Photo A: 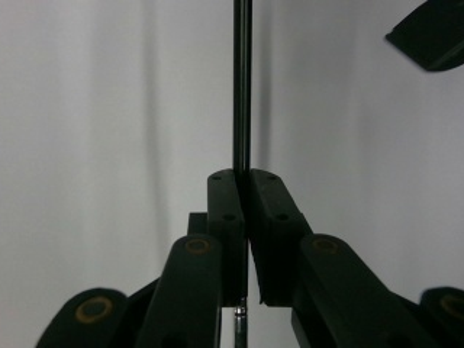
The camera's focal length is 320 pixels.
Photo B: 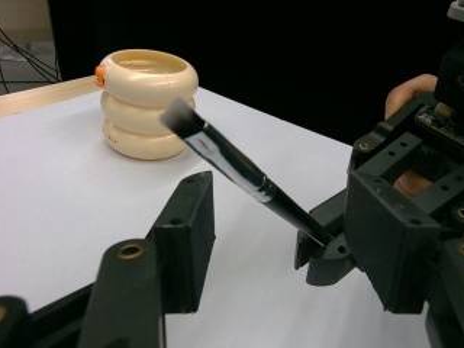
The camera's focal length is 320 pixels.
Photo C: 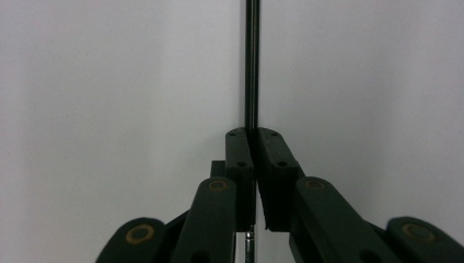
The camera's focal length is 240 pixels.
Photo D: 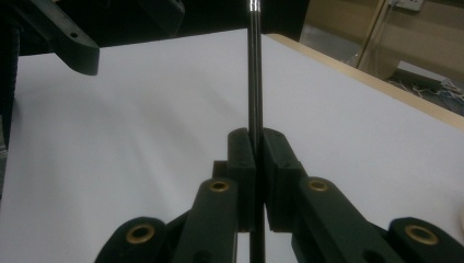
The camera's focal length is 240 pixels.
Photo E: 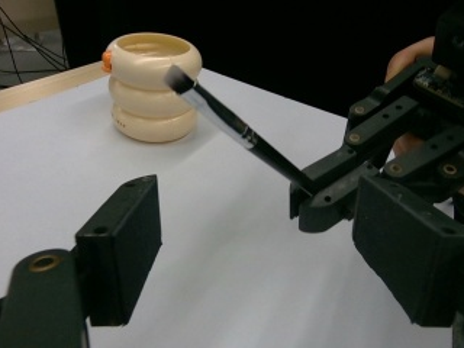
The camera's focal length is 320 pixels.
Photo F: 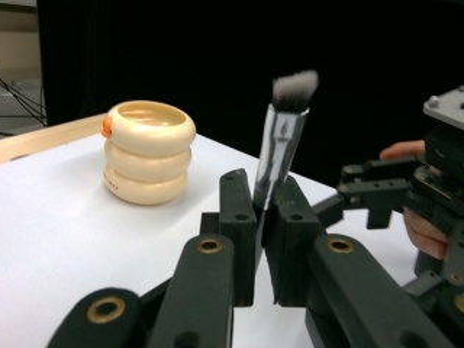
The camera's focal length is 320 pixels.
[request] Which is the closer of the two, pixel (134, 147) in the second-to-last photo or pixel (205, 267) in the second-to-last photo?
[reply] That would be pixel (205, 267) in the second-to-last photo.
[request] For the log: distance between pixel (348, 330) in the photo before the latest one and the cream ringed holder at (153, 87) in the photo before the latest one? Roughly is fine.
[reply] Around 28 centimeters, point to point.
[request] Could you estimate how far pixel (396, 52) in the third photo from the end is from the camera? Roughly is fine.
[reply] Pixel (396, 52) in the third photo from the end sits about 125 centimeters away.
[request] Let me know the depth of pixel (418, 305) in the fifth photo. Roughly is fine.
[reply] It's roughly 7 centimeters from the lens.
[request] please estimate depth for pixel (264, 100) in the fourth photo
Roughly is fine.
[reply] Maybe 36 centimeters.
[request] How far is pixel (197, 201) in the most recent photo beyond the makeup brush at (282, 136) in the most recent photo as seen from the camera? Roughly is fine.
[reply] Around 33 centimeters, I think.
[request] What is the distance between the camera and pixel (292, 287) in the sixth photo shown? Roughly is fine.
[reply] Close to 8 centimeters.
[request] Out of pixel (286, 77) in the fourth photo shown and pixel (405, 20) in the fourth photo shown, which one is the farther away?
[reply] It's pixel (405, 20) in the fourth photo shown.
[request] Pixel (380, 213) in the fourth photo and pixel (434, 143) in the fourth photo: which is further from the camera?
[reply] Pixel (434, 143) in the fourth photo sits farther back.
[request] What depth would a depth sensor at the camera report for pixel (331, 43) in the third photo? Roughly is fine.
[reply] Roughly 11 centimeters from the viewpoint.
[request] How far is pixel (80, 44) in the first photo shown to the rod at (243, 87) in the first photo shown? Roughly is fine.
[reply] The distance is about 12 centimeters.
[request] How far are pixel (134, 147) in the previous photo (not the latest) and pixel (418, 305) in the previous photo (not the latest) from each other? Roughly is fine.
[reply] Around 33 centimeters, point to point.
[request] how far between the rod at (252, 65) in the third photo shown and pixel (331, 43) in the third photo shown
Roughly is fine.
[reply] Best guess: 4 centimeters.
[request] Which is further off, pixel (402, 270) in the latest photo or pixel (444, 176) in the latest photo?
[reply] Looks like pixel (402, 270) in the latest photo.
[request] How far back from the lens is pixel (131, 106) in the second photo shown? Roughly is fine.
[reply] It's about 33 centimeters away.
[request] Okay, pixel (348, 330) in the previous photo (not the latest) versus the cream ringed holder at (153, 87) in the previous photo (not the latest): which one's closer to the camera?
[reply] Pixel (348, 330) in the previous photo (not the latest) is in front.
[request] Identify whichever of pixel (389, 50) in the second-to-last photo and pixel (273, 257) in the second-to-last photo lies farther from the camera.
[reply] That's pixel (389, 50) in the second-to-last photo.
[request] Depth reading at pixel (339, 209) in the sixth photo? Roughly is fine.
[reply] Maybe 23 centimeters.
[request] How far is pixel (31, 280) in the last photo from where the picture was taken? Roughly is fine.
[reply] Roughly 26 centimeters from the viewpoint.
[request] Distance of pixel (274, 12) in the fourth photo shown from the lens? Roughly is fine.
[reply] I'd estimate 102 centimeters.
